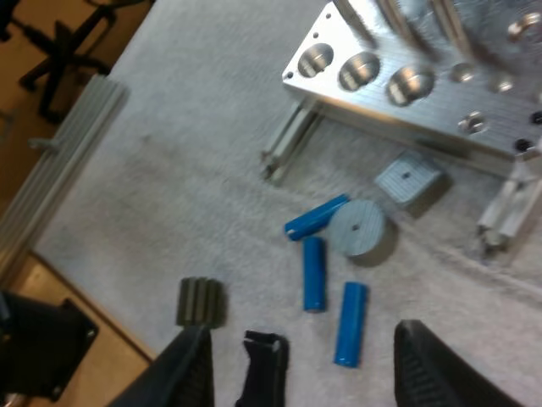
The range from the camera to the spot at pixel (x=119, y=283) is 57.5 centimetres.
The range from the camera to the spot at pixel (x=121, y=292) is 56.9 centimetres.
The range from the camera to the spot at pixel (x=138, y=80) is 71.8 centimetres.
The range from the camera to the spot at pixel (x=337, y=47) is 45.9 centimetres.
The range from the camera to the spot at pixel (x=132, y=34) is 230.7 centimetres.
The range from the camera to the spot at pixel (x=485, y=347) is 34.9 centimetres.
